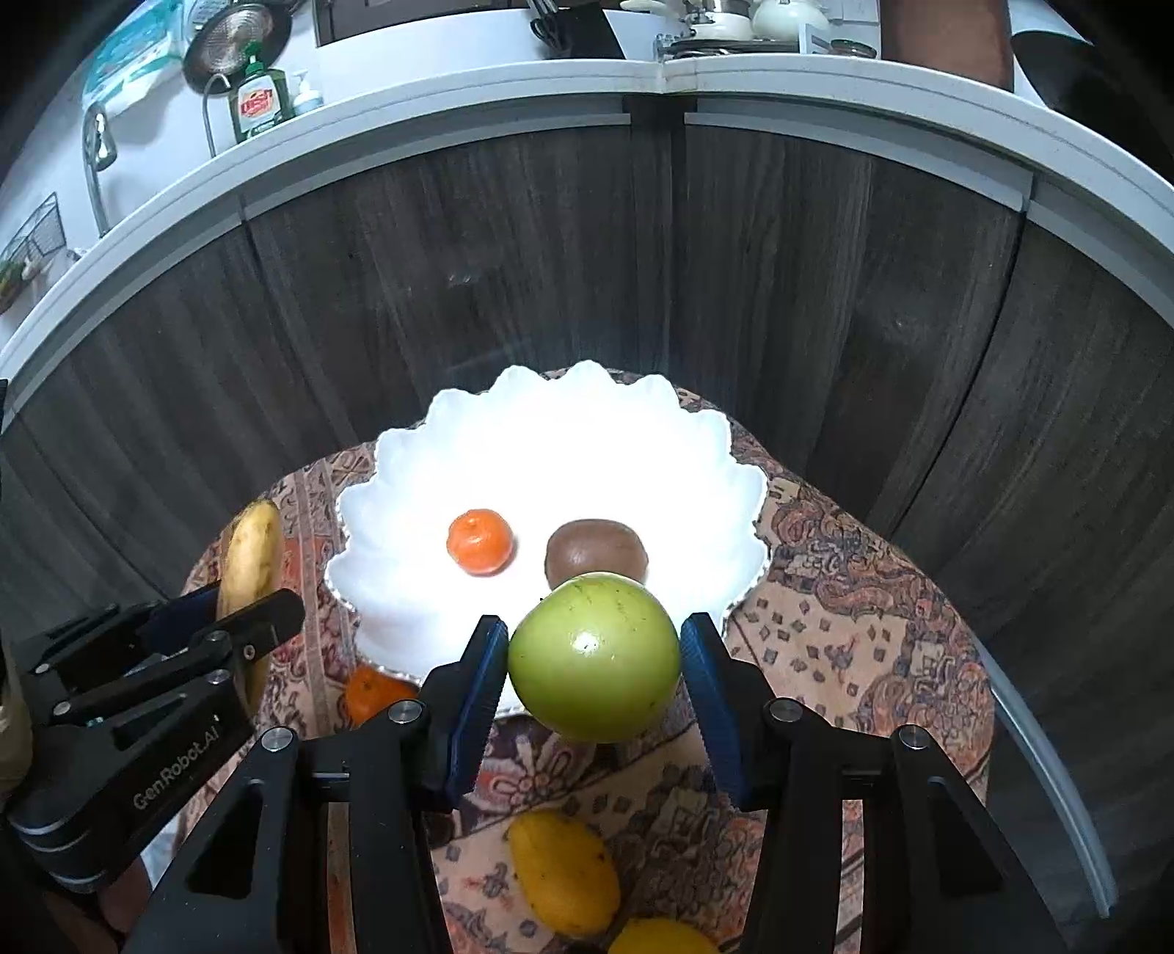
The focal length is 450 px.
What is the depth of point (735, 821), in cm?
19.5
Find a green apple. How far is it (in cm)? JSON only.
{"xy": [593, 657], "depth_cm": 10.3}
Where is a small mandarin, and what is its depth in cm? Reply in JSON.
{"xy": [479, 541], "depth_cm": 29.3}
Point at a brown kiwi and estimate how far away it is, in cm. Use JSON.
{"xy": [596, 550], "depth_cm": 26.5}
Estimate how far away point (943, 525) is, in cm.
29.4
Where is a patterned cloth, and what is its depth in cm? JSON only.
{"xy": [865, 646], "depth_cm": 25.2}
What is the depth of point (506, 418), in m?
0.368
